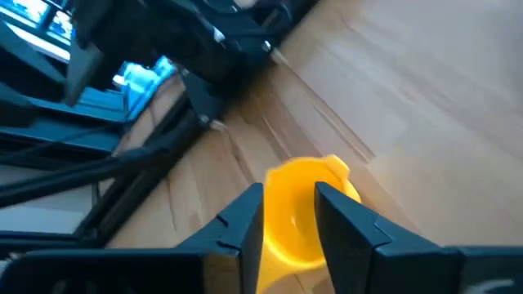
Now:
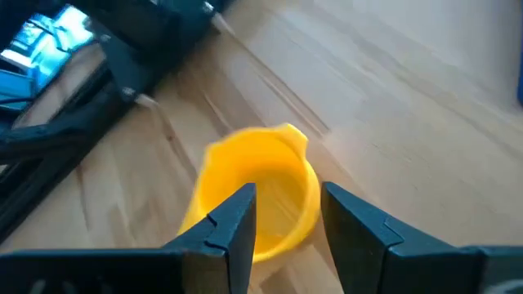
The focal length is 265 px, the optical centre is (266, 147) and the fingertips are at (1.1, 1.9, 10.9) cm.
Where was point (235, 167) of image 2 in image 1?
[290, 189]
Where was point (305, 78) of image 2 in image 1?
[352, 107]
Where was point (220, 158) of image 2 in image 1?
[277, 182]
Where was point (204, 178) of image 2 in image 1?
[265, 197]
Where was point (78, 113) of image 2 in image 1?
[165, 136]
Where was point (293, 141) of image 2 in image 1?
[337, 170]
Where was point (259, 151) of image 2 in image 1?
[310, 175]
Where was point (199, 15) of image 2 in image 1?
[260, 53]
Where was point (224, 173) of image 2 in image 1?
[281, 194]
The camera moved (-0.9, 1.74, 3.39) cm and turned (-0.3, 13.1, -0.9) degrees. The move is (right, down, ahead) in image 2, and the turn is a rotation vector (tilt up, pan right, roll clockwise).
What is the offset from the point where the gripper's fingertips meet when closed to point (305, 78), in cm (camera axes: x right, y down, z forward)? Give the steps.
In image 1: (352, 107)
Lens distortion: small
With the camera's turn undone = (352, 107) rotated by (0.3, -13.1, 0.9) degrees = (289, 108)
Shift in y = 108 − 78 = 30 px
Pixels from centre = 108 − 147 = -39 px
Depth = (focal length × move down − pixels from centre × move ahead) ÷ shift = (265 × 1.74 − (-39) × 3.39) ÷ 30 = (461.1 − (-132.21)) ÷ 30 = 593.31 ÷ 30 = 19.8 cm
Right of the camera = (x − centre x) × depth ÷ focal length = (305 − 266) × 19.8 ÷ 265 = 2.9 cm
Down from the camera = (y − centre y) × depth ÷ focal length = (78 − 147) × 19.8 ÷ 265 = -5.2 cm
Offset = (right, down, depth) − fingertips = (2.9, -5.2, 19.8) − (1.1, 1.9, 10.9) = (1.8, -7.1, 8.9) cm
Between the fingers? no
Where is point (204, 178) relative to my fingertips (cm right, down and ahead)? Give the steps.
In image 1: (265, 197)
Lens distortion: small
With the camera's turn undone = (265, 197) rotated by (0.3, -13.1, 0.9) degrees = (203, 196)
Shift in y = 196 − 178 = 18 px
Pixels from centre = 196 − 147 = 49 px
Depth = (focal length × move down − pixels from centre × move ahead) ÷ shift = (265 × 1.74 − 49 × 3.39) ÷ 18 = (461.1 − 166.11) ÷ 18 = 294.99 ÷ 18 = 16.4 cm
Right of the camera = (x − centre x) × depth ÷ focal length = (204 − 266) × 16.4 ÷ 265 = -3.8 cm
Down from the camera = (y − centre y) × depth ÷ focal length = (178 − 147) × 16.4 ÷ 265 = 1.9 cm
Offset = (right, down, depth) − fingertips = (-3.8, 1.9, 16.4) − (1.1, 1.9, 10.9) = (-4.9, 0.0, 5.5) cm
Between the fingers? no
